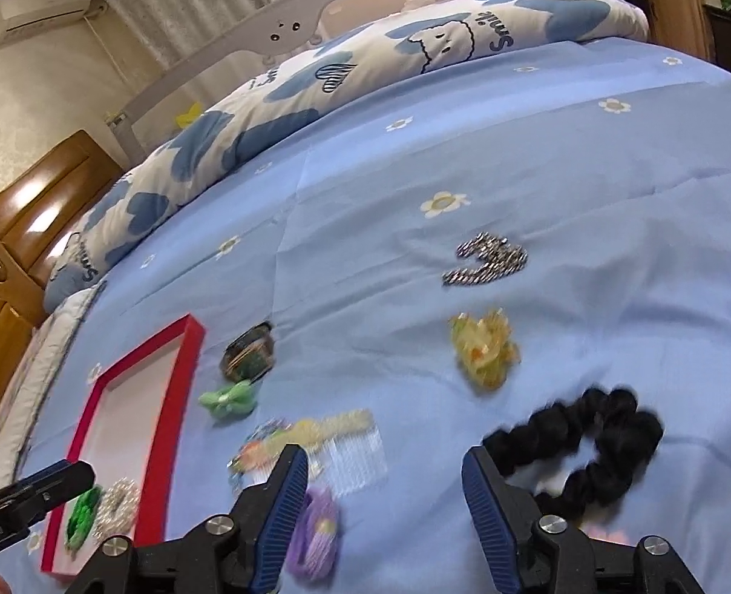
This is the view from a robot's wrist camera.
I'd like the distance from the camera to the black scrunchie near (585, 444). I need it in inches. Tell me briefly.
Roughly 5.5 inches from the viewpoint.
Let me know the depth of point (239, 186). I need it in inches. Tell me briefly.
The camera is 29.6 inches from point (239, 186).
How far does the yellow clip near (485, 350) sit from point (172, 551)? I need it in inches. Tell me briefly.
My estimate is 6.5 inches.
